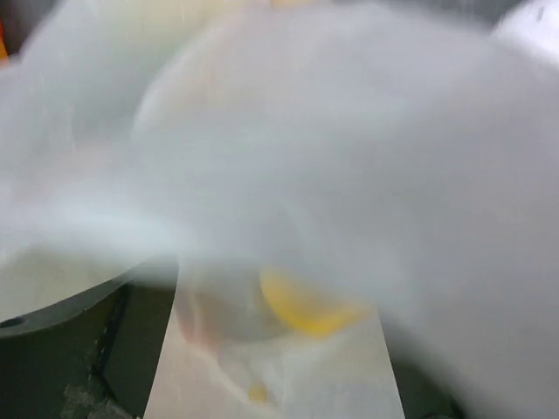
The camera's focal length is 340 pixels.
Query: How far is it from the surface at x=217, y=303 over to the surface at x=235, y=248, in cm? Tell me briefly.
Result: Close to 4.2 centimeters.
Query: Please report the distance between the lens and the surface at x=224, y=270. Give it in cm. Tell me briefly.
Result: About 24.6 centimeters.
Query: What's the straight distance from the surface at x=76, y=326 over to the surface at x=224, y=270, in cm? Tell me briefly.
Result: Around 17.2 centimeters, point to point.
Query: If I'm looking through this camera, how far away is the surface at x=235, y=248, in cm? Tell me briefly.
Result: 24.5 centimeters.
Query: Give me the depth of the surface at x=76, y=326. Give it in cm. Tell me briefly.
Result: About 7.5 centimeters from the camera.
